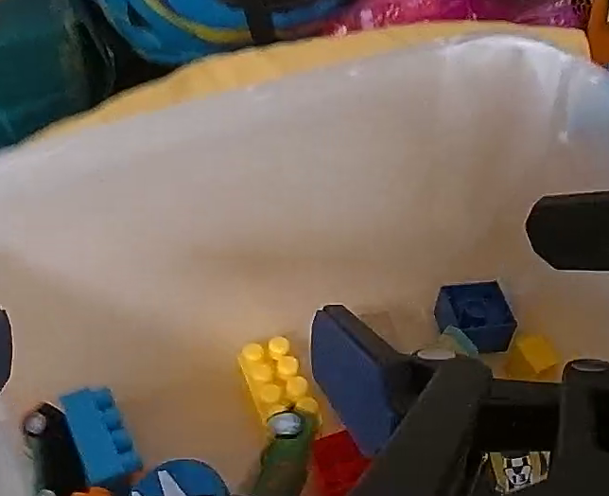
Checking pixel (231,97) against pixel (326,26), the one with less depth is pixel (231,97).
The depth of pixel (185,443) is 30.0 centimeters.
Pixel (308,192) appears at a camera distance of 28.6 centimeters.
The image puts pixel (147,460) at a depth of 29.3 centimeters.
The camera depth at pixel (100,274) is 26.8 centimeters.
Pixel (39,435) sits 27.4 centimeters from the camera.
